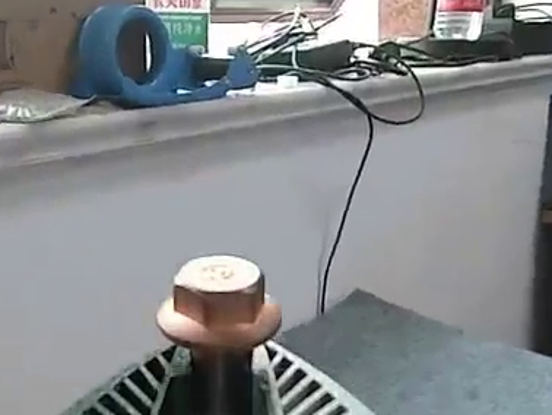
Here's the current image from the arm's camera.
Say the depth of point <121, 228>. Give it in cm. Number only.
53.3

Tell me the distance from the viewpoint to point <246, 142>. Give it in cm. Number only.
62.7

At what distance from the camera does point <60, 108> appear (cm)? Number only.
44.4

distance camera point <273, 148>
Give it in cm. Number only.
65.7

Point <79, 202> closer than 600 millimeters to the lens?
Yes.

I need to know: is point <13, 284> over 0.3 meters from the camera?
Yes.

